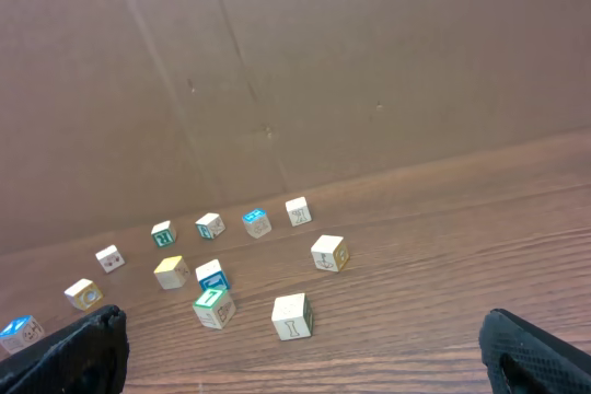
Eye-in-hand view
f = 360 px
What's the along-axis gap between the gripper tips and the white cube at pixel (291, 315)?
7.0in or so.
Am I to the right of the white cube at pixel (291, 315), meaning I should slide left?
Yes.
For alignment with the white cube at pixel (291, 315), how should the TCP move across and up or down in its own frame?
The gripper should go 0.8in to the left and 6.5in down.
